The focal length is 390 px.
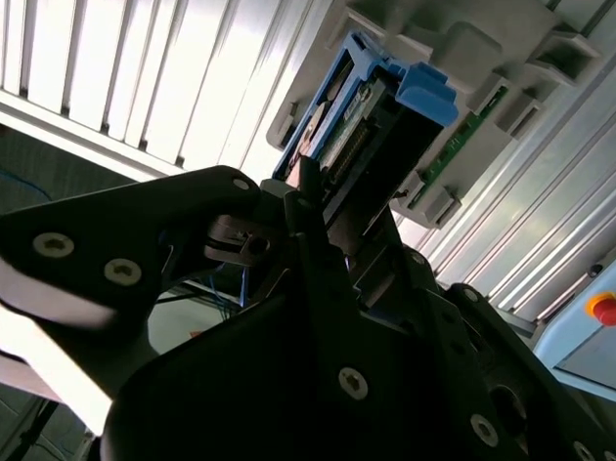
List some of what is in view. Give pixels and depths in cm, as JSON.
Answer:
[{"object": "red button", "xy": [607, 310], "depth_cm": 40.6}, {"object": "disk", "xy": [373, 123], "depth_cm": 12.9}]

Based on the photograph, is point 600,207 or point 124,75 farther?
point 600,207

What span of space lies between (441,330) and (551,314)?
1.589 feet

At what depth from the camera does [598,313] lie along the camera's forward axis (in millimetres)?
411

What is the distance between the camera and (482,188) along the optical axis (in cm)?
39.7

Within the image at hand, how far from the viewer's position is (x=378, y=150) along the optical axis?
126 millimetres

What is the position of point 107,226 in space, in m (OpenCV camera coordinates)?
(-0.041, -0.001, 0.078)

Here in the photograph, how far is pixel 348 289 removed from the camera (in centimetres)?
8.8

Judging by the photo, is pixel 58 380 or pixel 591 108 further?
pixel 591 108

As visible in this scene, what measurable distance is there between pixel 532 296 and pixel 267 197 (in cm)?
46.0

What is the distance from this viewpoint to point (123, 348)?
0.070 m

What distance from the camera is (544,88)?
0.335m

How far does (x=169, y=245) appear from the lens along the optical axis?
0.094 m

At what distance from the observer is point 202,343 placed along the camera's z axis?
69 mm

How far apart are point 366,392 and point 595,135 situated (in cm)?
41.5

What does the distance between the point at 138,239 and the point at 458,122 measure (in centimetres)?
34.2

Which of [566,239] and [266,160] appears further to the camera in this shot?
[566,239]

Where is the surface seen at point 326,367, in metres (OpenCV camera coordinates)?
(0.003, 0.024, 0.066)
